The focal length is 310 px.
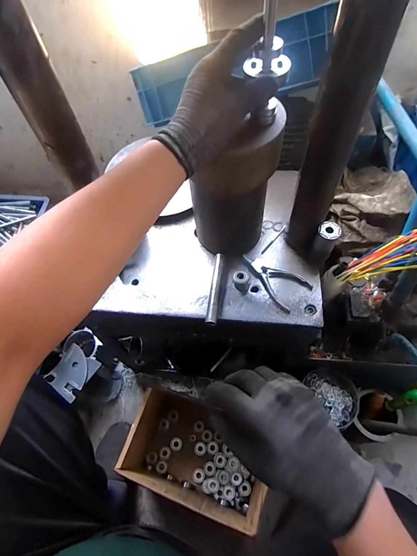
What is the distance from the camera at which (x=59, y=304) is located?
0.280 metres

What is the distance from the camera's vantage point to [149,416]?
29.61 inches

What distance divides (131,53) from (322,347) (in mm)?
961

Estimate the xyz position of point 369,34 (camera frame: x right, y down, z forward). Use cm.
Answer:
(16.2, -24.5, 31.6)

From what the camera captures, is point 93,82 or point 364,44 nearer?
point 364,44

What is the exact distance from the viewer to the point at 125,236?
31.5 centimetres

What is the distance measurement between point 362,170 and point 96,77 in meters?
0.830

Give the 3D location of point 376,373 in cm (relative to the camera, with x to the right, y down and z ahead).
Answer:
(46.2, 26.2, 86.1)

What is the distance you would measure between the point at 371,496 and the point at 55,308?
318 mm

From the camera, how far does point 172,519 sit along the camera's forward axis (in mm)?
792

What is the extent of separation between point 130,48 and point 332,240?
822 millimetres

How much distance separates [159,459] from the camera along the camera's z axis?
0.803m

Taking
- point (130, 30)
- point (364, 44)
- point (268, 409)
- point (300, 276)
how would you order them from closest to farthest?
point (268, 409)
point (364, 44)
point (300, 276)
point (130, 30)

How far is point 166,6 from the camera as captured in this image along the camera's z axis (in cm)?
85.0

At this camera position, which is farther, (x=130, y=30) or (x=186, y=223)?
(x=130, y=30)

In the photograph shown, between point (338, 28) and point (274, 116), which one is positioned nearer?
point (338, 28)

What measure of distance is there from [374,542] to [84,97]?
1.197 m

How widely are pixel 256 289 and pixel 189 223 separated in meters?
0.207

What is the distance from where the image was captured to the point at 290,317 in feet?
1.776

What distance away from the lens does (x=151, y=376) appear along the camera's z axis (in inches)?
36.99

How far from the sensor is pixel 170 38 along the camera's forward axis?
2.951 feet

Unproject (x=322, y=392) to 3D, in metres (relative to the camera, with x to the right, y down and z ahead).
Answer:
(0.263, 0.265, 0.721)

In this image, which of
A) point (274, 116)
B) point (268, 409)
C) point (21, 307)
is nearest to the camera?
point (21, 307)
